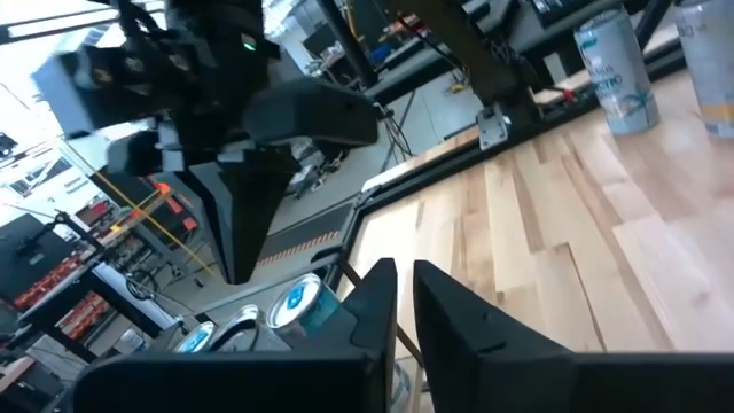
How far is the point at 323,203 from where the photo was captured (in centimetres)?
381.0

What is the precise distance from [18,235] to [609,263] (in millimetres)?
3519

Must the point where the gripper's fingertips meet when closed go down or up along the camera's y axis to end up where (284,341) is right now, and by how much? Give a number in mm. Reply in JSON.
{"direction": "down", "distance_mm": 77}

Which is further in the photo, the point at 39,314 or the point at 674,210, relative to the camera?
the point at 39,314

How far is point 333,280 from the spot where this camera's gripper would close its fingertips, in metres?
0.55

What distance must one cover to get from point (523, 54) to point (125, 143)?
906 mm

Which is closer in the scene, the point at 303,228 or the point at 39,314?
the point at 39,314

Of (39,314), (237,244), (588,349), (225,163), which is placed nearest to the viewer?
(225,163)

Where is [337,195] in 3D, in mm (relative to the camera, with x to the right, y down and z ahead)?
(-327, -144, 3759)

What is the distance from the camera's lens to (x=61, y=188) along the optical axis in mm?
4207

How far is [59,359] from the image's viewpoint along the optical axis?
2700 millimetres

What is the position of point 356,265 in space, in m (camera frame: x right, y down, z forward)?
(-0.025, 0.098, 0.659)

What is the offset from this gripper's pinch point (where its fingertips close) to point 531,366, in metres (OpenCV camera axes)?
(0.008, -0.001, -0.068)

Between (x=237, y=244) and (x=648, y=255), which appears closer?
(x=237, y=244)

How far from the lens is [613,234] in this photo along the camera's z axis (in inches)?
15.22

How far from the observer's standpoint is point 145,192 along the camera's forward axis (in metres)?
4.31

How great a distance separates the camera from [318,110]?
15.9cm

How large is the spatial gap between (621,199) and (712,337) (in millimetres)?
189

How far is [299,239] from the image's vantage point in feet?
11.39

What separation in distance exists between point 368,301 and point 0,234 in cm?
350.3

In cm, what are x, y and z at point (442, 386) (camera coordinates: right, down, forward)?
(1.5, 3.6, 7.5)

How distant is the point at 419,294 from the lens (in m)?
0.09

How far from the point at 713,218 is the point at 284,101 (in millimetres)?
395

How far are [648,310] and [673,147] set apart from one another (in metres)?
0.24

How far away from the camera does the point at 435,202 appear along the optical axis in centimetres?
66.7

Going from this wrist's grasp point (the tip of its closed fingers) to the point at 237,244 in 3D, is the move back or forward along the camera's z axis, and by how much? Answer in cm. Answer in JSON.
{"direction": "forward", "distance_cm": 10.6}

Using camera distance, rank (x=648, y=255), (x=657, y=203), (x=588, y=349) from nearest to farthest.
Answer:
1. (x=588, y=349)
2. (x=648, y=255)
3. (x=657, y=203)
